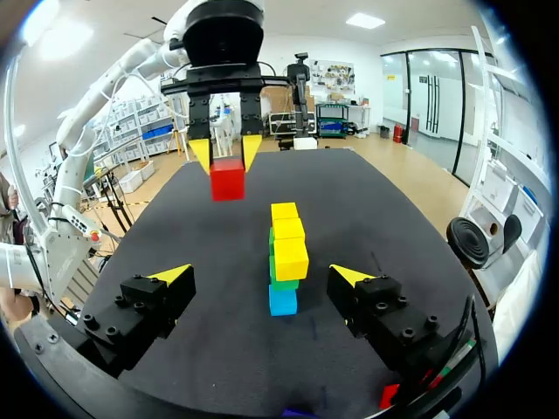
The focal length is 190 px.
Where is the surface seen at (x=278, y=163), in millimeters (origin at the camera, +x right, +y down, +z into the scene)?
(34, -125, 576)

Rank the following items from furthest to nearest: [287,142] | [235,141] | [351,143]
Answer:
1. [235,141]
2. [351,143]
3. [287,142]

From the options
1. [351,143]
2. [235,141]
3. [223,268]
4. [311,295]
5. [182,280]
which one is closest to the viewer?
[182,280]

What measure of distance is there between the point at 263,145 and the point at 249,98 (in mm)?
3453

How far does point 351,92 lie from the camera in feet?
11.819

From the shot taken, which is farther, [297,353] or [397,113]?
[397,113]

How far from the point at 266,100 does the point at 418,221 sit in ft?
13.174

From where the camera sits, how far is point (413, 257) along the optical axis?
22.3 centimetres

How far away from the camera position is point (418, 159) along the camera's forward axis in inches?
98.70

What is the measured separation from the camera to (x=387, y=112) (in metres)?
3.660

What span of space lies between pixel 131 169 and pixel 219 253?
140.60 inches

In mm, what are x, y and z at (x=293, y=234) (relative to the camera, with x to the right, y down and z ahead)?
(26, 32, 185)

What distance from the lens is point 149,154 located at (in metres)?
3.887

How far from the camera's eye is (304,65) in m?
1.904

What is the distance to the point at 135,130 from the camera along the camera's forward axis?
3488mm

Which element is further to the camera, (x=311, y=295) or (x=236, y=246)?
(x=236, y=246)

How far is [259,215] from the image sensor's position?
364mm

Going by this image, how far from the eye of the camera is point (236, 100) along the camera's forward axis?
3.573 m

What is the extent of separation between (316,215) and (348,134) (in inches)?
163.91

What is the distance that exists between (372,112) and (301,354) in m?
5.205

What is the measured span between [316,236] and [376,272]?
11.9 centimetres

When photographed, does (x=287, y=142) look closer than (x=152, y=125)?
Yes

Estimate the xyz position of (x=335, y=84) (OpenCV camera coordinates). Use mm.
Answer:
(1624, -2833, 3513)
